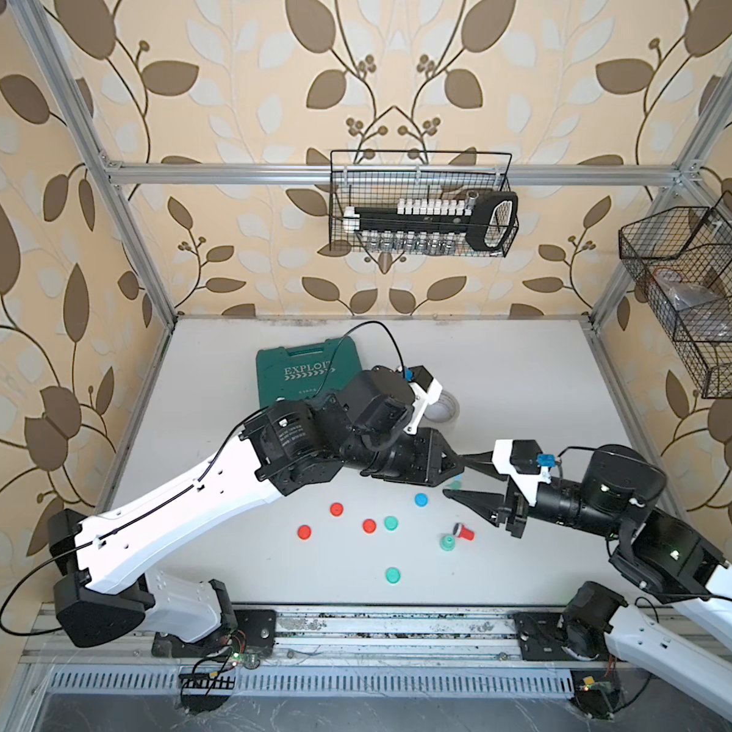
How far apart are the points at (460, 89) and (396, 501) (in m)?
0.793
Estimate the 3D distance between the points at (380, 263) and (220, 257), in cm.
39.7
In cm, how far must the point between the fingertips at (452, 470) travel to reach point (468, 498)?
4.3
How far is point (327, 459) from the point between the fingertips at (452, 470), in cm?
23.4
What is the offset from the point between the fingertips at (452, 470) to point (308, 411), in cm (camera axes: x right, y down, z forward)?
-18.1, -9.4, -12.8
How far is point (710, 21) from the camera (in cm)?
74.3
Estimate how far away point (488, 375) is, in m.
1.106
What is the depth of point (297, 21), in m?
0.746
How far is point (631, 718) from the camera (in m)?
0.692
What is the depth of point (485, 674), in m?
0.724
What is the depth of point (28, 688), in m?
0.712
